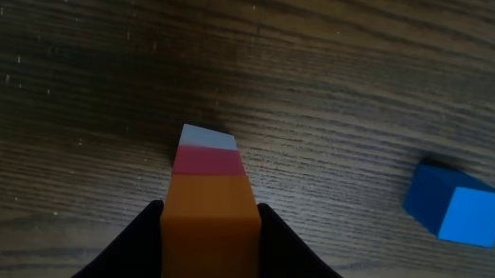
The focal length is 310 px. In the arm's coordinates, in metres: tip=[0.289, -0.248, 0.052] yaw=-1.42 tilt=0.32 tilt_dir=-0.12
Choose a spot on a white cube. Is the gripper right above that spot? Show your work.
White cube: at (207, 137)
Going straight down, the gripper lands at: (206, 221)
Offset right in the picture ~ 0.002 m
Offset up in the picture ~ 0.014 m
Picture right, in the arm's axes = (cos(yaw), sin(yaw)) = (cos(-1.42), sin(-1.42)) = (0.150, -0.989)
Picture up, in the arm's axes = (-sin(yaw), cos(yaw)) = (0.989, 0.150)
Move = offset right * picture right + offset up * picture up = 0.002 * (0.150, -0.989) + 0.014 * (0.989, 0.150) = (0.014, 0.000) m
Target = tip + move = (0.289, -0.248) + (0.014, 0.000) = (0.303, -0.248) m
Length of the move = sqrt(0.014**2 + 0.000**2) = 0.014 m
Lined up (within 0.02 m)? 0.014 < 0.02, so yes
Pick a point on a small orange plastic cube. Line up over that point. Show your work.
Small orange plastic cube: at (207, 207)
Going straight down, the gripper lands at: (206, 221)
Offset right in the picture ~ 0.001 m
Offset up in the picture ~ 0.011 m
Picture right, in the arm's axes = (cos(yaw), sin(yaw)) = (cos(-1.42), sin(-1.42)) = (0.150, -0.989)
Picture up, in the arm's axes = (-sin(yaw), cos(yaw)) = (0.989, 0.150)
Move = offset right * picture right + offset up * picture up = 0.001 * (0.150, -0.989) + 0.011 * (0.989, 0.150) = (0.011, 0.001) m
Target = tip + move = (0.289, -0.248) + (0.011, 0.001) = (0.300, -0.247) m
Length of the move = sqrt(0.011**2 + 0.001**2) = 0.011 m
Already lined up (within 0.02 m)? 0.011 < 0.02, so yes
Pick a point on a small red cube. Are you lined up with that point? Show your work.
Small red cube: at (207, 161)
Going straight down, the gripper lands at: (206, 221)
Offset right in the picture ~ 0.001 m
Offset up in the picture ~ 0.013 m
Picture right, in the arm's axes = (cos(yaw), sin(yaw)) = (cos(-1.42), sin(-1.42)) = (0.150, -0.989)
Picture up, in the arm's axes = (-sin(yaw), cos(yaw)) = (0.989, 0.150)
Move = offset right * picture right + offset up * picture up = 0.001 * (0.150, -0.989) + 0.013 * (0.989, 0.150) = (0.013, 0.001) m
Target = tip + move = (0.289, -0.248) + (0.013, 0.001) = (0.302, -0.247) m
Length of the move = sqrt(0.013**2 + 0.001**2) = 0.013 m
Lined up (within 0.02 m)? 0.013 < 0.02, so yes
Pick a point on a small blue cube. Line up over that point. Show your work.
Small blue cube: at (454, 207)
Going straight down, the gripper lands at: (206, 221)
Offset right in the picture ~ 0.111 m
Offset up in the picture ~ -0.014 m, ignoring height (the point only appears above the landing spot because of the viewpoint)
Picture right, in the arm's axes = (cos(yaw), sin(yaw)) = (cos(-1.42), sin(-1.42)) = (0.150, -0.989)
Picture up, in the arm's axes = (-sin(yaw), cos(yaw)) = (0.989, 0.150)
Move = offset right * picture right + offset up * picture up = 0.111 * (0.150, -0.989) + (-0.014) * (0.989, 0.150) = (0.003, -0.112) m
Target = tip + move = (0.289, -0.248) + (0.003, -0.112) = (0.292, -0.360) m
Length of the move = sqrt(0.003**2 + (-0.112)**2) = 0.112 m
Already lined up (within 0.02 m)? 0.112 >= 0.02, so no
